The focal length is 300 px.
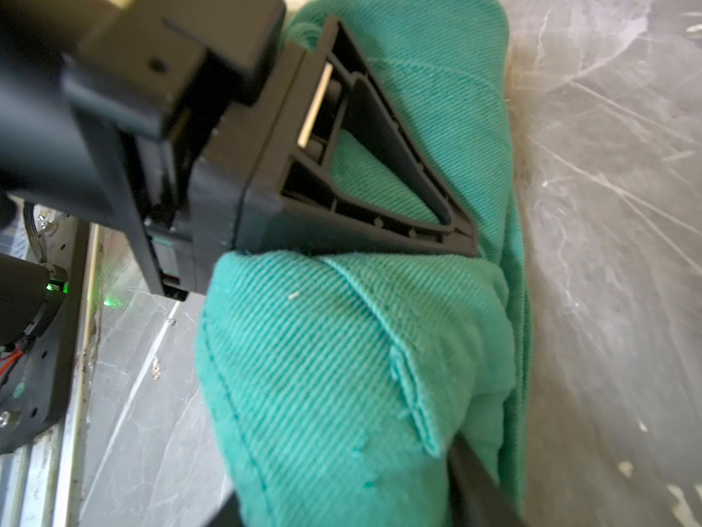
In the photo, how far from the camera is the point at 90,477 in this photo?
0.183 m

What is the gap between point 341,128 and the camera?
9.8cm

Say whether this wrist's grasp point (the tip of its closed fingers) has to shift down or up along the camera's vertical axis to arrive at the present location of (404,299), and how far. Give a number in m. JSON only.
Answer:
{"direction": "up", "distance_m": 0.043}

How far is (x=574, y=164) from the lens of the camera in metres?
0.142

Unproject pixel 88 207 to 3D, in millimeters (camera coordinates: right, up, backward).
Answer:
(-69, 14, -79)

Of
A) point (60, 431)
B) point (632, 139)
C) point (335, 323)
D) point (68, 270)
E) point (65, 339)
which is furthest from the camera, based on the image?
point (68, 270)

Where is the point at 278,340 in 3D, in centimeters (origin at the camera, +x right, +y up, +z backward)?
(-1.5, -1.5, -6.2)

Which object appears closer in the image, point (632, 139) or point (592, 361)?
point (592, 361)

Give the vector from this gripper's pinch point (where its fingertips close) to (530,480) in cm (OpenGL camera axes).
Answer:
(6.3, -2.3, -1.1)

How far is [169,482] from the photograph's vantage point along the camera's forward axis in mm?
161

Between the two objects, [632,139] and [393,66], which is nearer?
[393,66]

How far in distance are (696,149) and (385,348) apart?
171mm

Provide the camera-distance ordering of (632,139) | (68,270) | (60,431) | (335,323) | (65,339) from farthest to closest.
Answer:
(68,270), (65,339), (60,431), (632,139), (335,323)

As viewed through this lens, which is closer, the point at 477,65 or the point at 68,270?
the point at 477,65

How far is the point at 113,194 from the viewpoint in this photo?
6.9cm

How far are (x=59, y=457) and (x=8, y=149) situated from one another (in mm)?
227

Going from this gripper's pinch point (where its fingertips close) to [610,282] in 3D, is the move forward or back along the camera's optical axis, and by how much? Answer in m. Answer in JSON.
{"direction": "forward", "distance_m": 0.025}

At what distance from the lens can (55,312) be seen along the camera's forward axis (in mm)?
244

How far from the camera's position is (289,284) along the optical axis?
66mm

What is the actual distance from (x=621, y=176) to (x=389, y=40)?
0.393 feet

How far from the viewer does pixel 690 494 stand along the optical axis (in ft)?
0.303

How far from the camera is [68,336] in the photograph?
0.233 metres

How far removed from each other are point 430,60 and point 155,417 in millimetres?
227

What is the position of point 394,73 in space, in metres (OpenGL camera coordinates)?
(0.016, 0.063, -0.106)

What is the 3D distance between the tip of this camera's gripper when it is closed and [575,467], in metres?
0.080

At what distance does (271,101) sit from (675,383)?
0.157 m

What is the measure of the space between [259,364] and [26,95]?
7.1 cm
